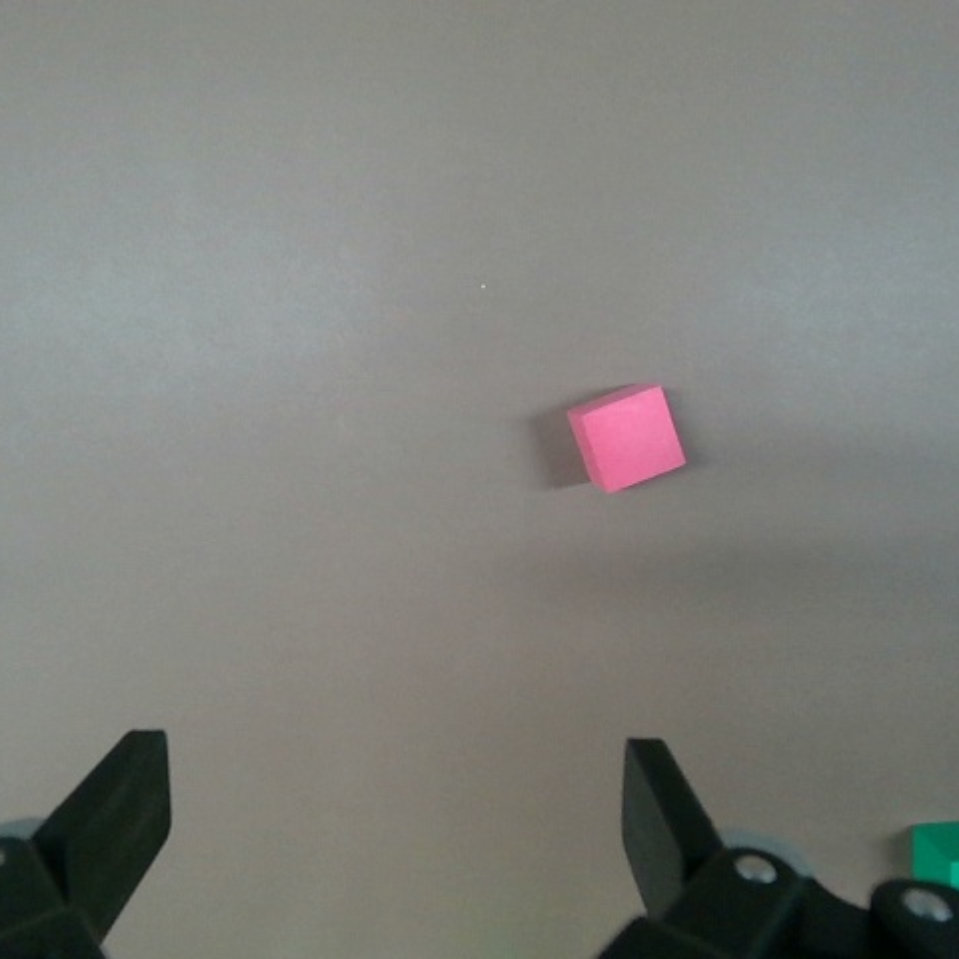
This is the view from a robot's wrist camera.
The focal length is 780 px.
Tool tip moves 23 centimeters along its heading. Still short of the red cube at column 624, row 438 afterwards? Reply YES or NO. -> YES.
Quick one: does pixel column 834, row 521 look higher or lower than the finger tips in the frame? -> Higher.
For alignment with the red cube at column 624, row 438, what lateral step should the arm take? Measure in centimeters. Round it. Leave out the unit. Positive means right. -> 13
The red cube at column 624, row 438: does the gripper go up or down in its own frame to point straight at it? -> up
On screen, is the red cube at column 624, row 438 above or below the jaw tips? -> Above.
